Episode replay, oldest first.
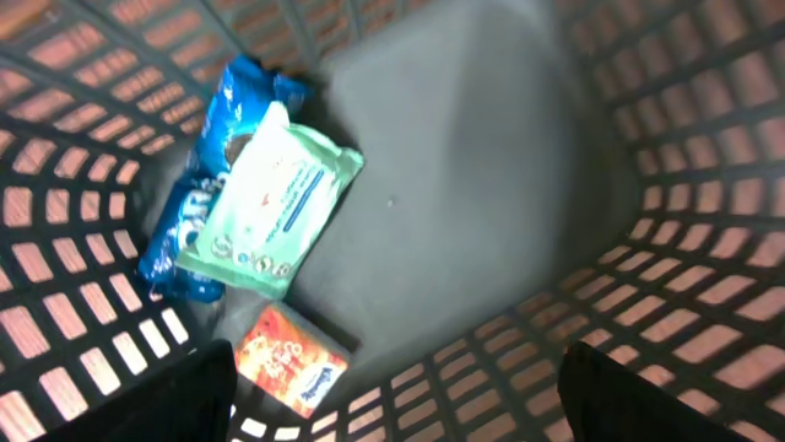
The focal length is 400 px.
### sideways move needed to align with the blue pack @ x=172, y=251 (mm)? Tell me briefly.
161 mm to the left, more or less.

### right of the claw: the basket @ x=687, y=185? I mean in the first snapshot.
Yes

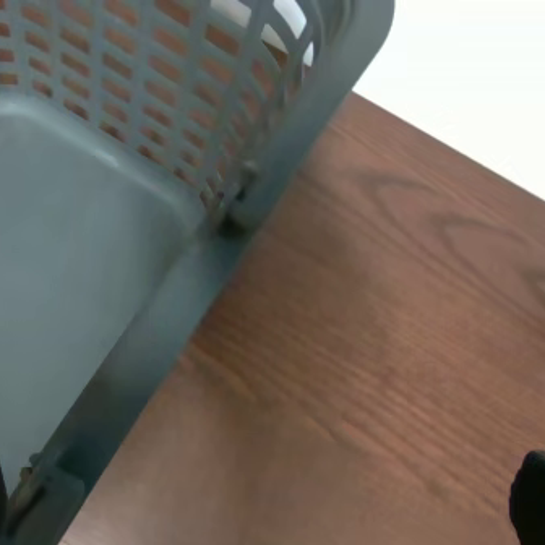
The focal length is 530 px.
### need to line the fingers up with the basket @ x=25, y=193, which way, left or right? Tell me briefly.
The answer is left.

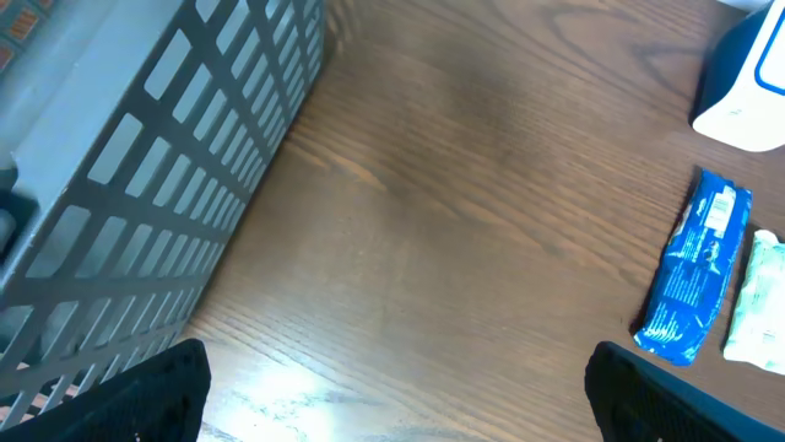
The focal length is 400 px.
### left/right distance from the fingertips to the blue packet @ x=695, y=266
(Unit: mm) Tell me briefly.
285 mm to the right, roughly.

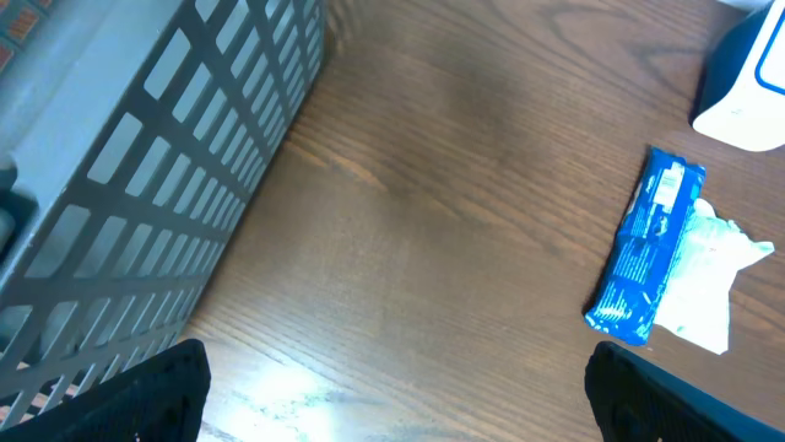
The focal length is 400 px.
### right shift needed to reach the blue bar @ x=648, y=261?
Yes

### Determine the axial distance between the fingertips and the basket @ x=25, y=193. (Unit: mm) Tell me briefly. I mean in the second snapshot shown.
Approx. 342 mm.

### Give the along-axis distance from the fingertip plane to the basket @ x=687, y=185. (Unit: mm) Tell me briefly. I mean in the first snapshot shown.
193 mm ahead.

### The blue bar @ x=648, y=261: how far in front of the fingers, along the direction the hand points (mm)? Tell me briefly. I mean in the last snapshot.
Approximately 244 mm.

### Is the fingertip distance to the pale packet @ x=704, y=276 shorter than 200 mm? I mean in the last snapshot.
No

